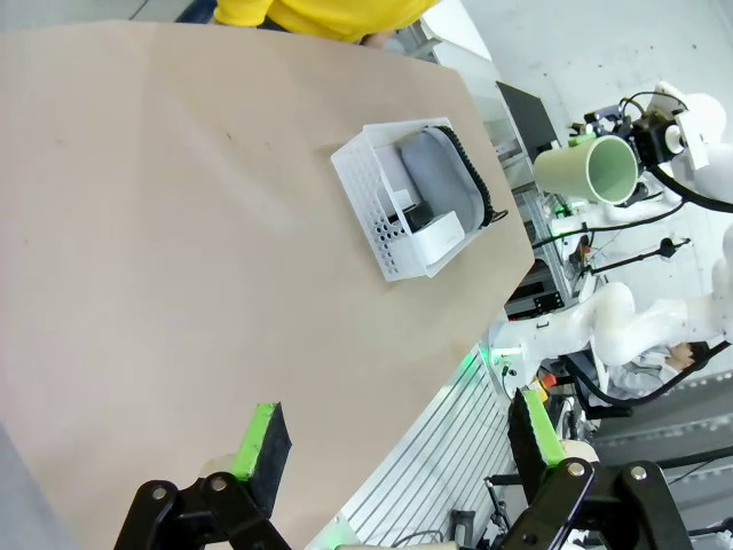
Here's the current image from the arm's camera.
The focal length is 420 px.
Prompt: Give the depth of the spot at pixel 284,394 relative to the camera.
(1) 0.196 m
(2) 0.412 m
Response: 2

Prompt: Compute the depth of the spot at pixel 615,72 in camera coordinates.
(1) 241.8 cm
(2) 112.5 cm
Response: 1

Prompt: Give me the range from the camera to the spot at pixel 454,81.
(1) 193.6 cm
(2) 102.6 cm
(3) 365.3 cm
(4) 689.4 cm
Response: 2

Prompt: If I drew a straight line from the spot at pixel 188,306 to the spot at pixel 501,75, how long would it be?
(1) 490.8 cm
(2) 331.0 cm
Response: 2

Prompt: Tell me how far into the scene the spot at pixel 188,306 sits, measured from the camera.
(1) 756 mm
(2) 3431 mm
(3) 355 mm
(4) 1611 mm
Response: 3

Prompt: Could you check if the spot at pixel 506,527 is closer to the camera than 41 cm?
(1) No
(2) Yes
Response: 1

